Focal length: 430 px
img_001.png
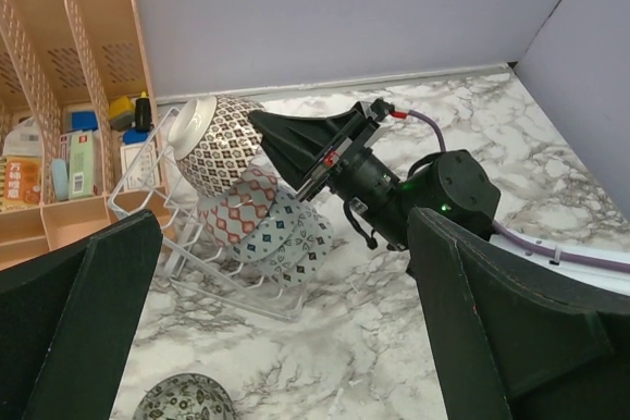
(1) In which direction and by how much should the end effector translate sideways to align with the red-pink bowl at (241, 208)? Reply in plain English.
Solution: Something like 6.3 centimetres left.
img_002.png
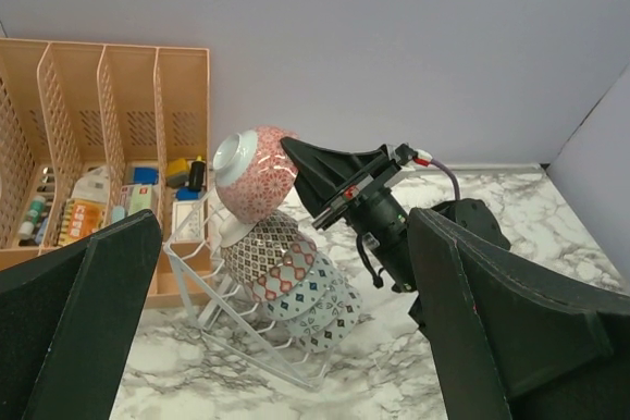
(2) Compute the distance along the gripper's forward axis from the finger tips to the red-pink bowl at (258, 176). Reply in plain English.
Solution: 18.7 centimetres ahead.
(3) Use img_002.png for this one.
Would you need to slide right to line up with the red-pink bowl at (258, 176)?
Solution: Nope
